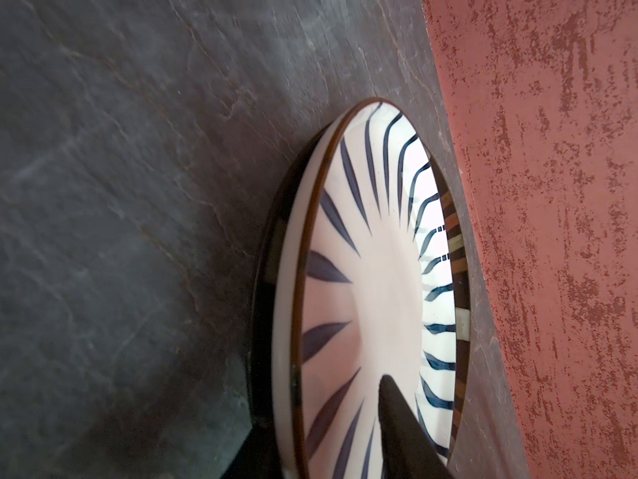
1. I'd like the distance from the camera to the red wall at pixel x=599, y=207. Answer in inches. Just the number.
11.0
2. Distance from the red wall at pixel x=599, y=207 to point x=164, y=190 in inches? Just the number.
16.2
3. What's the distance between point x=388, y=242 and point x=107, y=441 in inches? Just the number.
5.5
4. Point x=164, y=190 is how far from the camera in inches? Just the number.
4.0
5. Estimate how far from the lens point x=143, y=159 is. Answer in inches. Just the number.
3.8
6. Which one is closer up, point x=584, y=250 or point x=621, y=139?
point x=621, y=139
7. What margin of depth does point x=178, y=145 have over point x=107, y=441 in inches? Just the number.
0.8
